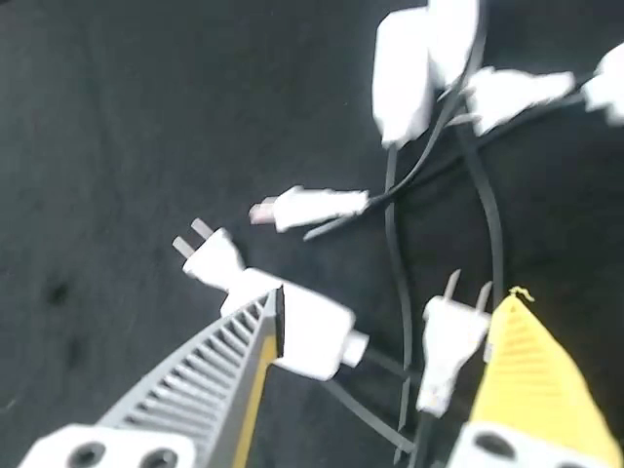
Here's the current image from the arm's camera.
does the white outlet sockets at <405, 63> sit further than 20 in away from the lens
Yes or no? No
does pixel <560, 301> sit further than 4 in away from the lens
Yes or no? Yes
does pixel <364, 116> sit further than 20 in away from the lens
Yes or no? No
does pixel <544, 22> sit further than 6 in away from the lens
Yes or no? Yes
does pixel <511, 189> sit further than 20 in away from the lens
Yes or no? No
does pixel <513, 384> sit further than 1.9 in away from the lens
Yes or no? Yes
